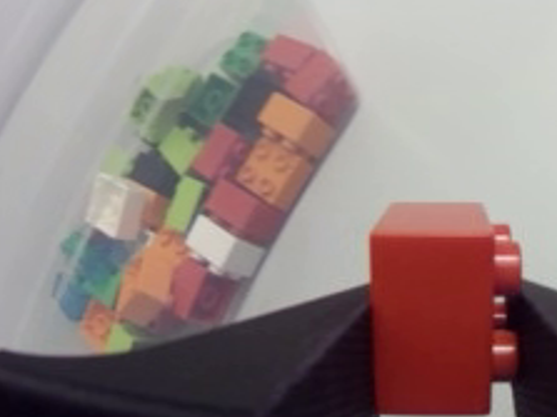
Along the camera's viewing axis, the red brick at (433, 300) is 8.5 cm out.
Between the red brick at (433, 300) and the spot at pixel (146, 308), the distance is 20.5 cm.
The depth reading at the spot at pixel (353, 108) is 33.1 cm.
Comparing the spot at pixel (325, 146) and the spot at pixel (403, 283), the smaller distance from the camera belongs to the spot at pixel (403, 283).
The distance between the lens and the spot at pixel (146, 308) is 26.7 cm.
